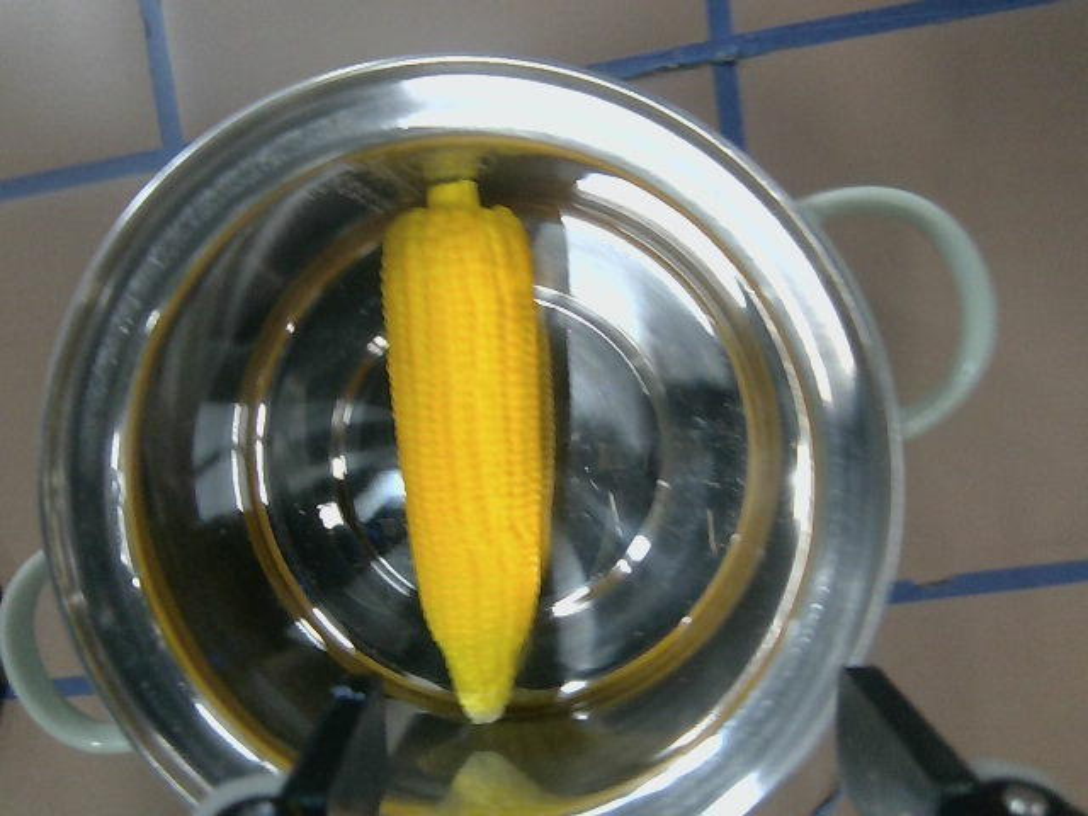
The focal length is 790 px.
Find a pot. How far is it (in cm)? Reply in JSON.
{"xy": [232, 573], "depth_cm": 27.5}
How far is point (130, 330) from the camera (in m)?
0.233
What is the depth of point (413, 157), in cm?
22.9
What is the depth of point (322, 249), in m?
0.277
